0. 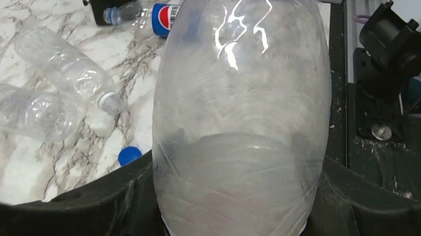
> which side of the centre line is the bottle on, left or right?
left
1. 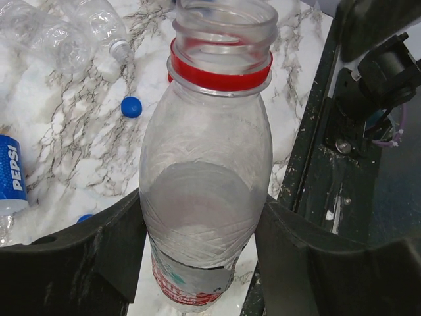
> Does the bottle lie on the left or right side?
left
